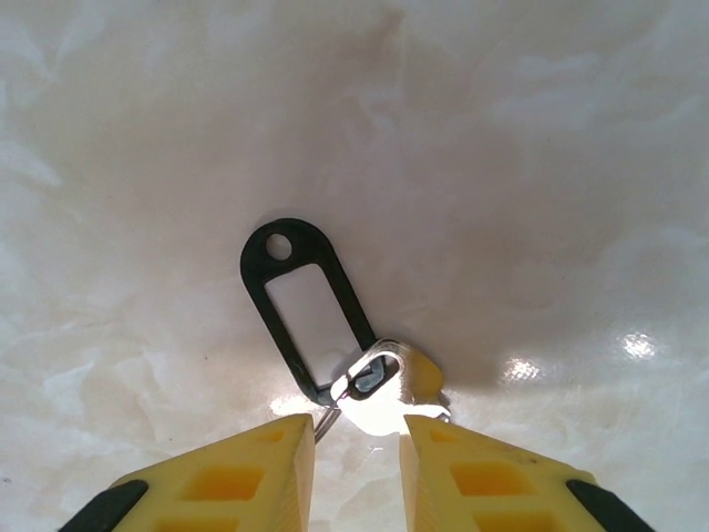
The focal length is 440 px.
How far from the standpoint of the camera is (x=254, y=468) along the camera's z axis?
7.0 cm

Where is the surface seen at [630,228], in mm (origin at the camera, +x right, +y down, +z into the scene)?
(55, -8, 86)

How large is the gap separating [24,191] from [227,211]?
0.175 ft

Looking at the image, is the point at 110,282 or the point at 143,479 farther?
the point at 110,282

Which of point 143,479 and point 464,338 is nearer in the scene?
point 143,479

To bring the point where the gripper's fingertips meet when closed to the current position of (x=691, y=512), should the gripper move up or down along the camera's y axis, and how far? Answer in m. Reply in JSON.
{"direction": "down", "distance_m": 0.023}

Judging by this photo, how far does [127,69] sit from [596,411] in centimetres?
12.9

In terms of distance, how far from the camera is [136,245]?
4.17 inches

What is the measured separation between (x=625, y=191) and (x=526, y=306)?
30mm

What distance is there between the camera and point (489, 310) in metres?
0.10

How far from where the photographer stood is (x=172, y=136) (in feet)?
0.31

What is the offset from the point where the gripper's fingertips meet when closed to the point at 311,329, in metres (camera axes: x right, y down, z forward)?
(-0.011, -0.021, 0.012)

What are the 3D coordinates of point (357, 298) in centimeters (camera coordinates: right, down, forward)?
(0.1, 0.6, 10.0)

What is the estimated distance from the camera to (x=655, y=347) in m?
0.09

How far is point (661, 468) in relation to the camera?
0.10m

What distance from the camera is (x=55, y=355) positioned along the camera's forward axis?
0.400 ft

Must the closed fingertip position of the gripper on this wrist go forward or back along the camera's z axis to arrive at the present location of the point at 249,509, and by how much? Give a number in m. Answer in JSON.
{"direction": "back", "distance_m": 0.035}

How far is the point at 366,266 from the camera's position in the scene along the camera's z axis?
9.8 cm

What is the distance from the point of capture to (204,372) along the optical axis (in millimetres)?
115

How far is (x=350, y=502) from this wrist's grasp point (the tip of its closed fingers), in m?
0.04

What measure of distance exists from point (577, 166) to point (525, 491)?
5.9cm

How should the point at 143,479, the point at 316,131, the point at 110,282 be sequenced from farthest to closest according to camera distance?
1. the point at 110,282
2. the point at 316,131
3. the point at 143,479

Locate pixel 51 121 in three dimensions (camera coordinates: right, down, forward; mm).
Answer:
(-70, -34, 99)

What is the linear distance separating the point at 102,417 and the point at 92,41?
3.93 inches

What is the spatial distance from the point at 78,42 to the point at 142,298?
59mm

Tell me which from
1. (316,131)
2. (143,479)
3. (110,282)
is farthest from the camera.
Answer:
(110,282)

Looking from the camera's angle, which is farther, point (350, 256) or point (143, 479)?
point (350, 256)
